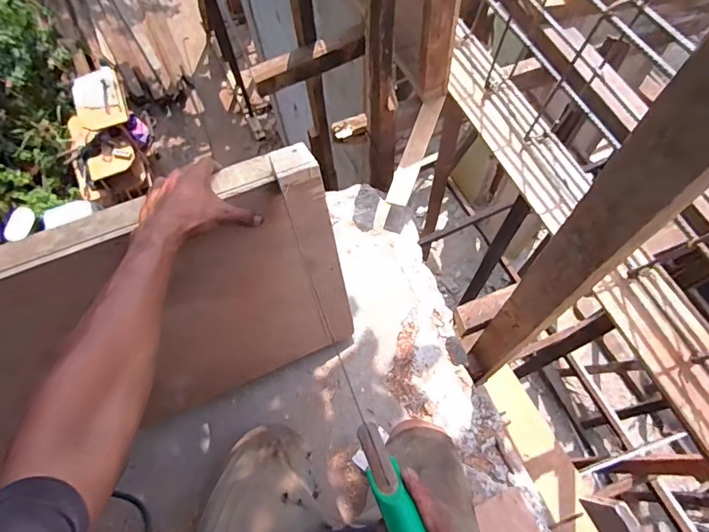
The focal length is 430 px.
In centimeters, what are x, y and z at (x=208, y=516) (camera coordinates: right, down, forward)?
(-20.5, 35.2, 60.6)

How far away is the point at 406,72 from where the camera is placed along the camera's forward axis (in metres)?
1.101

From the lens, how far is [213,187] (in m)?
0.571

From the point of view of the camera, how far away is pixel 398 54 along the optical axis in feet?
3.593

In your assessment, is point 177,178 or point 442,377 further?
point 442,377

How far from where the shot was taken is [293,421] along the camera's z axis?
2.751 feet

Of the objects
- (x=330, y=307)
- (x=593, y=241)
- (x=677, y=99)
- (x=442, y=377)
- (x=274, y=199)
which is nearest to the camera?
(x=677, y=99)

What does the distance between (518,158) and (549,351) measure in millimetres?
1445

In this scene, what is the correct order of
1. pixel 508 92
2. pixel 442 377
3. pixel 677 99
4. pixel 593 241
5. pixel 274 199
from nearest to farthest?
pixel 677 99, pixel 593 241, pixel 274 199, pixel 442 377, pixel 508 92

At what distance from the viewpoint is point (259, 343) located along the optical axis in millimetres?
756

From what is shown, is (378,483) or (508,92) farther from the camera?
(508,92)

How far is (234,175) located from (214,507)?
472 millimetres

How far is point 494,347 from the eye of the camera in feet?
2.872

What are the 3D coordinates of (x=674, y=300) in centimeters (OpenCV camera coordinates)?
(62.4, 6.7, 84.2)

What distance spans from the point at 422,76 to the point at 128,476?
1019 mm

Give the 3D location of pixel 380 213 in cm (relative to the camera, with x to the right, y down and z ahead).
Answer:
(6.3, -12.6, 103.6)

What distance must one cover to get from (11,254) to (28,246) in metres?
0.022

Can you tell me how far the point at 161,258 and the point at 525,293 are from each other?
1.718 feet

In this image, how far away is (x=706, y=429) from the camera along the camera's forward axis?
760mm

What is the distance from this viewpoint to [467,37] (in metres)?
1.119

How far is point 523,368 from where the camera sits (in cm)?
229.1

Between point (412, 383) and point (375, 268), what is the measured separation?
10.17 inches

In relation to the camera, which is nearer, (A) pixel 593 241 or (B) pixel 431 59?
(A) pixel 593 241
